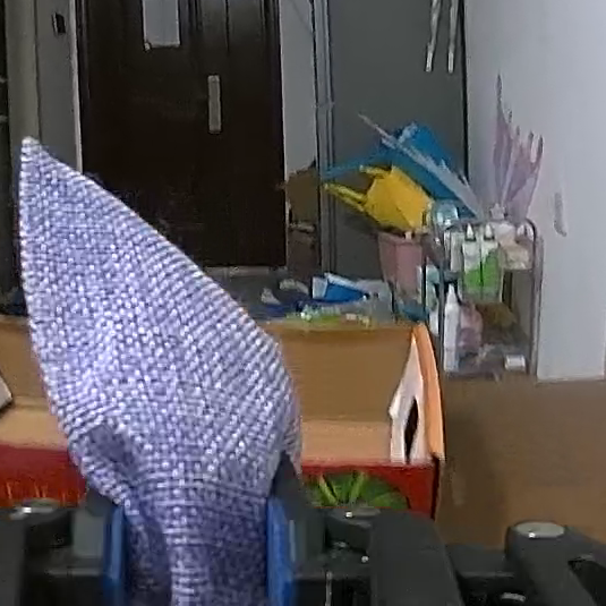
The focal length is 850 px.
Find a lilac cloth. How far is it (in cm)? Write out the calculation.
Location: (171, 398)
Edges: (61, 425), (297, 418)
Size in the image = sqrt((297 - 61)**2 + (425 - 418)**2) = 236 px
True size ~ 3.4 cm
Depth = focal length * true size / size in the image = 850 * 3.4 / 236 = 12.2 cm
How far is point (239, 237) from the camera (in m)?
4.96
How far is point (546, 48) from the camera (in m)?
1.85
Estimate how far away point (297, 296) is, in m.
3.23
